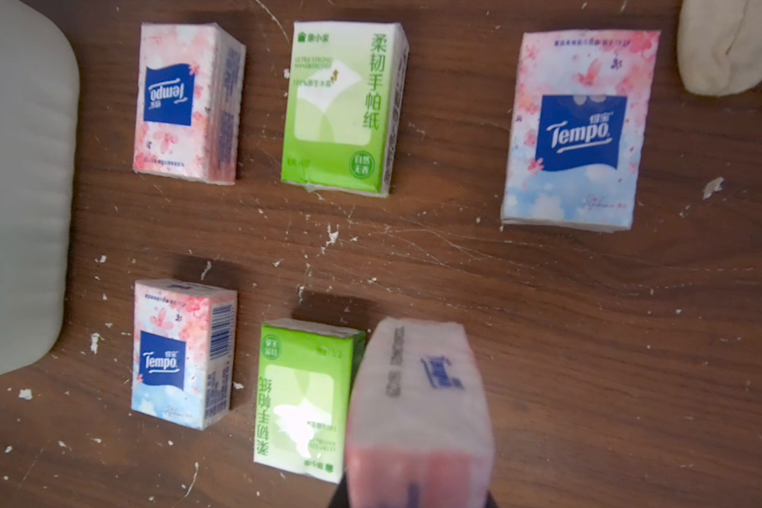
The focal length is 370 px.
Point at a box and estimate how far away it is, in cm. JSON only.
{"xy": [349, 57], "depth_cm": 18.0}
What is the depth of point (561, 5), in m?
0.181
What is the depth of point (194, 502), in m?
0.250
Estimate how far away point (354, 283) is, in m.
0.214
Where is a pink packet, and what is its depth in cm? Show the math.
Position in the image: (419, 422)
Edges: (346, 461), (493, 461)
Size in pixels = 493 - 346 = 147 px
Actual size ~ 2.4 cm
Depth = focal length * actual size / size in pixels = 370 * 2.4 / 147 = 6.0 cm
